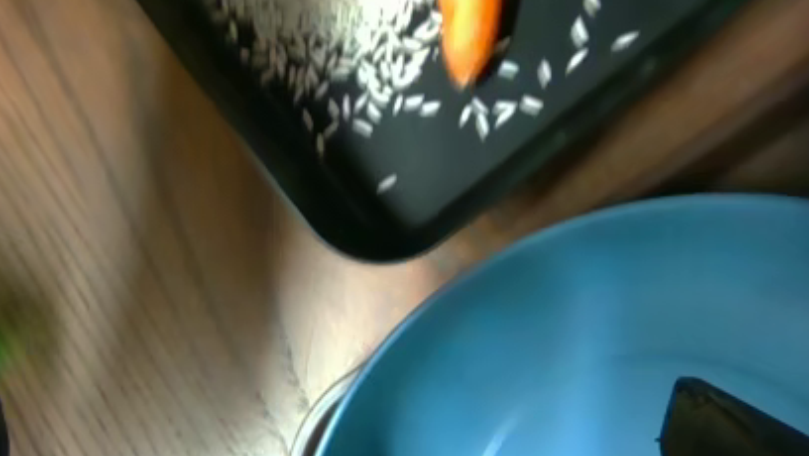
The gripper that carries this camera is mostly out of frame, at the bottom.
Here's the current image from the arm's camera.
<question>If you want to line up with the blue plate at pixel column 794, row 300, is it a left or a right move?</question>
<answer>That's right.</answer>
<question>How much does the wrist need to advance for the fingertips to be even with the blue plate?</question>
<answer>Looks like 66 millimeters.</answer>
